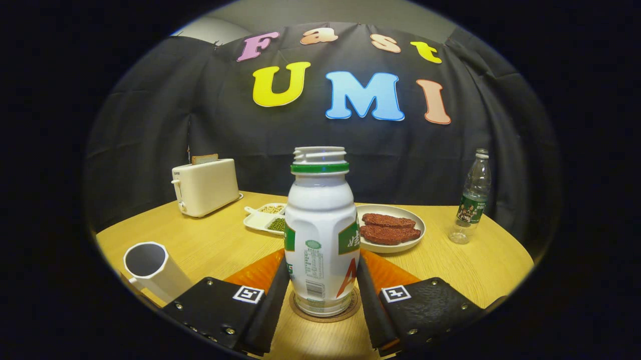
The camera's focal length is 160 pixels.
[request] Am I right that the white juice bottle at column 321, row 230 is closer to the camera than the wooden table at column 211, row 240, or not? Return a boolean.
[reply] true
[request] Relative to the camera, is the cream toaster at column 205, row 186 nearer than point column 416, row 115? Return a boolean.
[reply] true
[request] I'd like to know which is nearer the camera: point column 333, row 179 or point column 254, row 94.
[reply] point column 333, row 179
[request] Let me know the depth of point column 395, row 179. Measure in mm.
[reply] 700 mm
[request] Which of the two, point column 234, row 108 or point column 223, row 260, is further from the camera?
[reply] point column 234, row 108
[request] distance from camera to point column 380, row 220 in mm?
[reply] 334 mm
